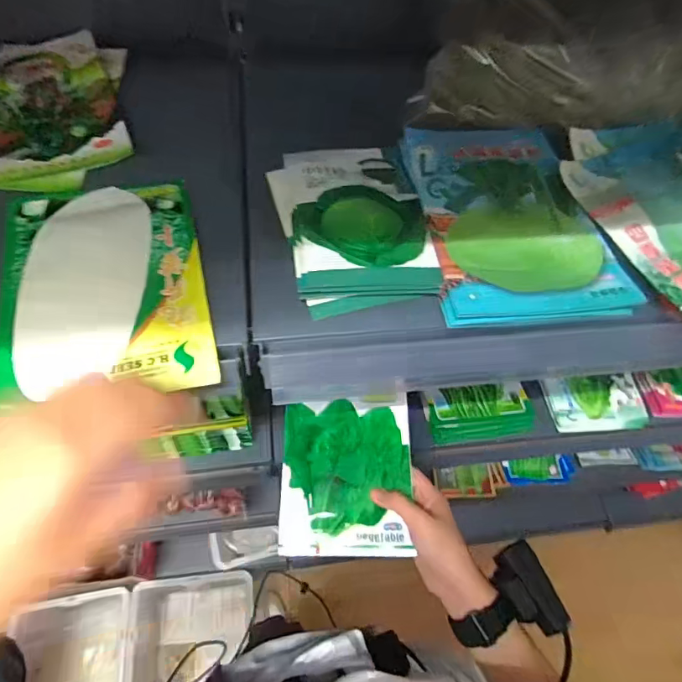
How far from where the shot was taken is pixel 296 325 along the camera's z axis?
313mm

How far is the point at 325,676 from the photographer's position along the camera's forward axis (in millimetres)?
441

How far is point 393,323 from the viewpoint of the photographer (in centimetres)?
32.0

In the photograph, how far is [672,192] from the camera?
365mm

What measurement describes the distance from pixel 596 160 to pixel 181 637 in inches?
56.74

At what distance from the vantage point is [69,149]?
1.208ft

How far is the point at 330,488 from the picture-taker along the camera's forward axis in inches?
18.40

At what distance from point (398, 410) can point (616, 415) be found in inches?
12.83

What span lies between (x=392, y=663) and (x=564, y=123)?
51.3 centimetres

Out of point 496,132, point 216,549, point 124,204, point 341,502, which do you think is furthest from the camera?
point 216,549

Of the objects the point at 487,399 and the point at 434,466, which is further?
the point at 434,466

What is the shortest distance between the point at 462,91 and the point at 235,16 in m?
0.221

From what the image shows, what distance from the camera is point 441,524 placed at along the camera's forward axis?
1.424 ft

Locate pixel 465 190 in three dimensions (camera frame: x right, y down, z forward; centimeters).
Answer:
(9.8, -11.9, 36.5)

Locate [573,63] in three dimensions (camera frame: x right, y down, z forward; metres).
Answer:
(0.193, -0.231, 0.382)

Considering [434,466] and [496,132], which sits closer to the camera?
[496,132]

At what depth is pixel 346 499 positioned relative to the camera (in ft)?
1.522

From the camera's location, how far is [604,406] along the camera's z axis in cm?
63.8

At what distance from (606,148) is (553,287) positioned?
17.7 centimetres

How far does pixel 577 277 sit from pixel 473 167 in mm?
129

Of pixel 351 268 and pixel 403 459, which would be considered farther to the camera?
pixel 403 459

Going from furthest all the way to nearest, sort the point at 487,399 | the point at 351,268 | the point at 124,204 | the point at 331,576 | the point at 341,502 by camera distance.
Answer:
the point at 331,576 → the point at 487,399 → the point at 341,502 → the point at 124,204 → the point at 351,268

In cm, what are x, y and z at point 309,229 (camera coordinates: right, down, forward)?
(-2.3, -7.9, 32.3)
